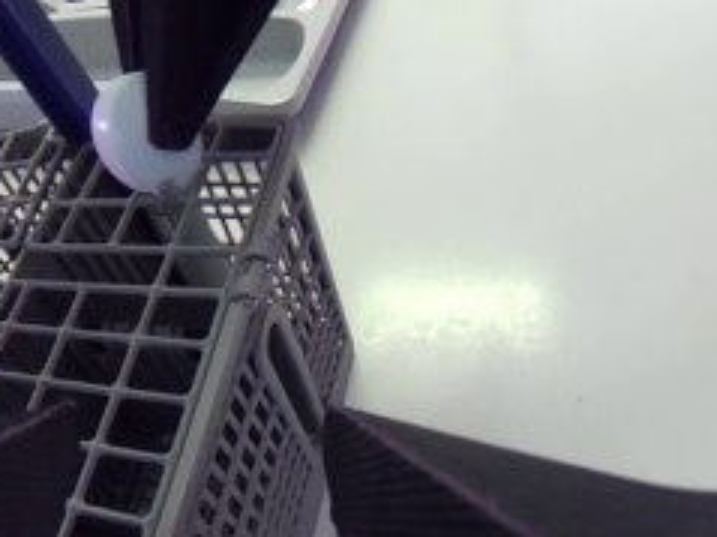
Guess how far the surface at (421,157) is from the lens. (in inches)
14 in

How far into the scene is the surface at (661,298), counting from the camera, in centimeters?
27 cm

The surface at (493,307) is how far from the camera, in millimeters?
285 mm

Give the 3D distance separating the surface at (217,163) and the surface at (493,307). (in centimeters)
14 cm

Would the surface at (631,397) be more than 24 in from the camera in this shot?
No

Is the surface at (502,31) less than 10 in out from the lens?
No

